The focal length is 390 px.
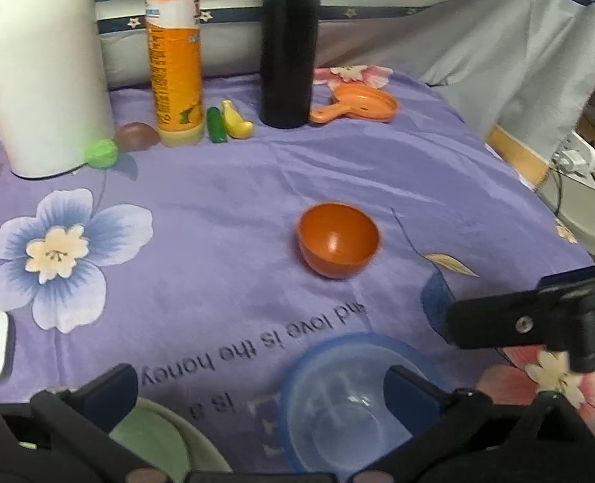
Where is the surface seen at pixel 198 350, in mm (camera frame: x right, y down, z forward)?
(-68, 76, 256)

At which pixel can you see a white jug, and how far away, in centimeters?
(39, 54), 27.9 centimeters

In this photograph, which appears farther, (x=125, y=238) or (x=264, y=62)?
(x=264, y=62)

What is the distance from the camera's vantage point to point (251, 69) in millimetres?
521

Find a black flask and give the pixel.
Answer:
[288, 34]

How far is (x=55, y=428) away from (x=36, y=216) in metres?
0.341

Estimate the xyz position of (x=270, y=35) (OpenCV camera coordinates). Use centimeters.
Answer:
(-2.5, -23.5, 39.2)

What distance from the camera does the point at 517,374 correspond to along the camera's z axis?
265 millimetres

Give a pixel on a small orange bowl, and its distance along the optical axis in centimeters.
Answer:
(336,239), 32.6 centimeters

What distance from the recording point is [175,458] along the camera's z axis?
18.5cm

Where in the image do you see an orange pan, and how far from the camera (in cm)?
[364, 104], 53.5 cm

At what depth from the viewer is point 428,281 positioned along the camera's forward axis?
317mm

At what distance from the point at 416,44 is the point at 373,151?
0.884 feet

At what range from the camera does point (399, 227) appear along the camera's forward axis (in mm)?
363

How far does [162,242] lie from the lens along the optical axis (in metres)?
0.321

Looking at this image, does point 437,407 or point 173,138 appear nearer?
point 437,407

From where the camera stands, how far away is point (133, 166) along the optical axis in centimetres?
38.9

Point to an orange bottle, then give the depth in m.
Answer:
(174, 44), 0.330 m

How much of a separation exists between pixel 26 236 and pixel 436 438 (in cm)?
37.8

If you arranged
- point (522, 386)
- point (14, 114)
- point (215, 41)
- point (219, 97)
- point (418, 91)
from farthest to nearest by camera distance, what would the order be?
point (418, 91), point (219, 97), point (215, 41), point (14, 114), point (522, 386)

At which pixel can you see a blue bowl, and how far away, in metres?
(337,408), 0.238 metres

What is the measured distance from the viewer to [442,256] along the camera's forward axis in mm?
344

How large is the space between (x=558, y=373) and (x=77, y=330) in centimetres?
40.1
